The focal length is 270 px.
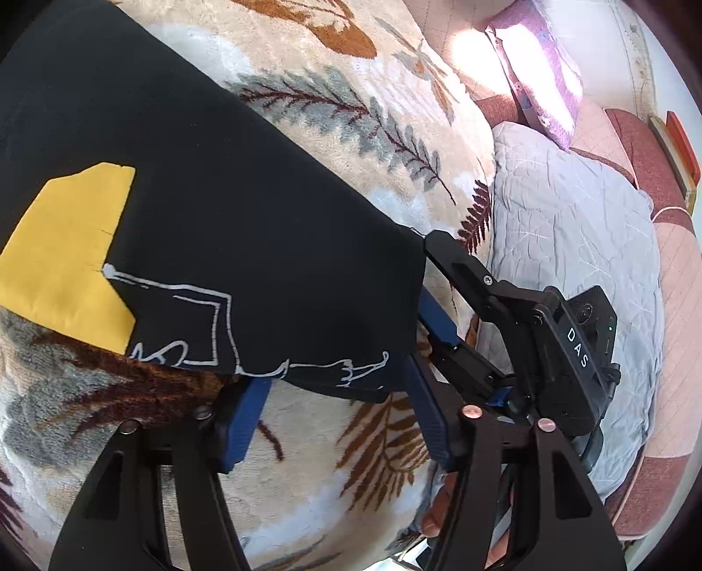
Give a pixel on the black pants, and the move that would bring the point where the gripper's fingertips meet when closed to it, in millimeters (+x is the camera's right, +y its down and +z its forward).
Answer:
(228, 247), offset (-40, -50, -38)

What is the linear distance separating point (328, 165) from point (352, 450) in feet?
0.572

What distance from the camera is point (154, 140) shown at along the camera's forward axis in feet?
0.233

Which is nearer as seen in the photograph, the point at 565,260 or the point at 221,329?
the point at 221,329

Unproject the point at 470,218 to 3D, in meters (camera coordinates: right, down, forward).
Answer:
(0.155, -0.080, 0.279)

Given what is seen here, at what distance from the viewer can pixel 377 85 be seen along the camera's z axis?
171 mm

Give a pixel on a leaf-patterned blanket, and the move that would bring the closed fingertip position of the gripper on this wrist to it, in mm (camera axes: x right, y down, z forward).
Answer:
(334, 457), offset (-1, 67, 10)

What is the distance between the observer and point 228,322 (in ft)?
0.302

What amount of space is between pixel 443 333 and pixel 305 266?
11.4 centimetres

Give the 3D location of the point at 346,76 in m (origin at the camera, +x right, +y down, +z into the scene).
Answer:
(0.006, -0.151, 0.150)

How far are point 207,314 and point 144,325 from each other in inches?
0.94

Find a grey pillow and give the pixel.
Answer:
[571,247]

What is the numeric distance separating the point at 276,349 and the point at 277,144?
8.6 cm

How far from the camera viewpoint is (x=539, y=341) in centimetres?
9.5

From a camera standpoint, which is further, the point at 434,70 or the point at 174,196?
the point at 434,70

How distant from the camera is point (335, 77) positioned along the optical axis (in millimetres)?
143

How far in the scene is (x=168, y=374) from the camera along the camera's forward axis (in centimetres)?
8.8

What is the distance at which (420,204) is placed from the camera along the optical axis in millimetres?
200

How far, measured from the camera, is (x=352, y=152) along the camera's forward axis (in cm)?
15.4

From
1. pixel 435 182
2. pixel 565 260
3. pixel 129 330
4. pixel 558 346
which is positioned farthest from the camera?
pixel 565 260
